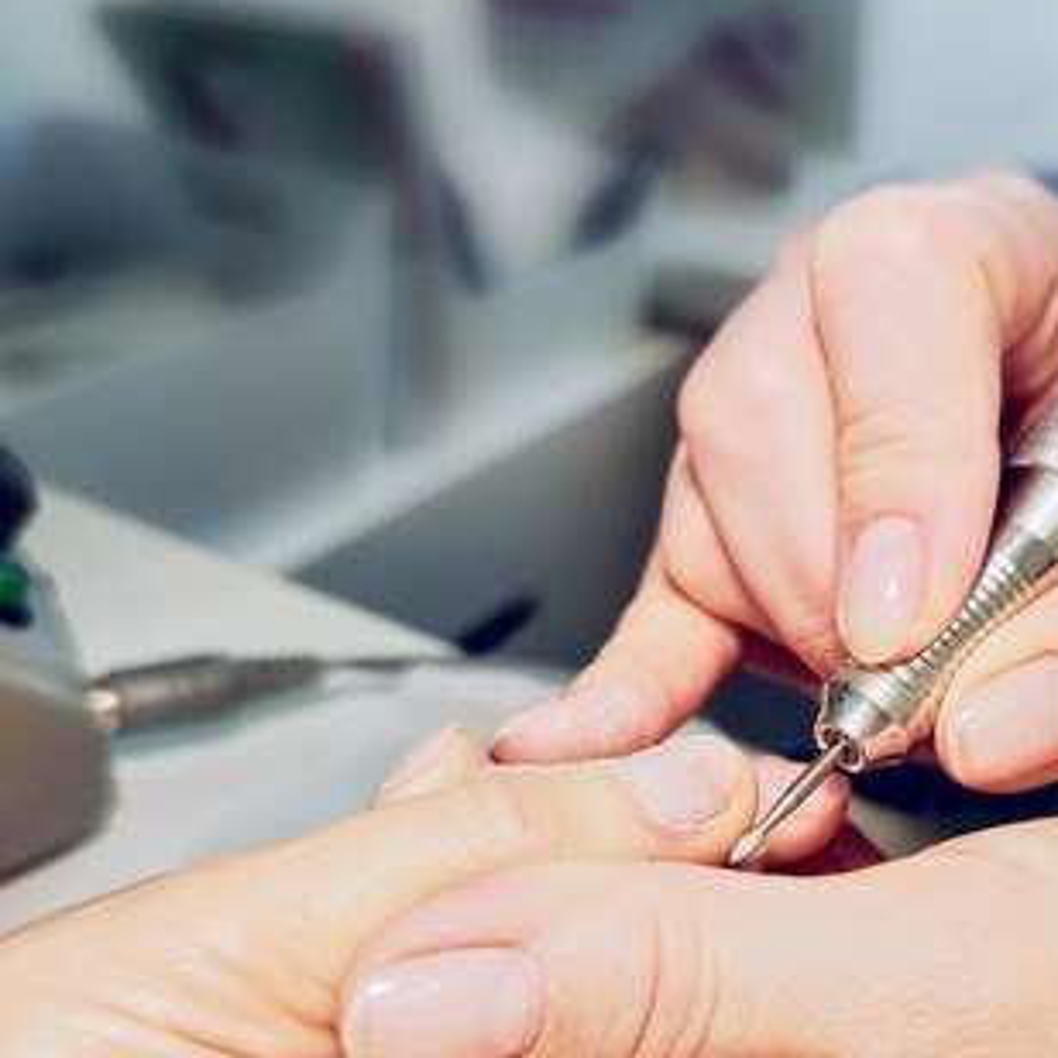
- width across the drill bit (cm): 0.2
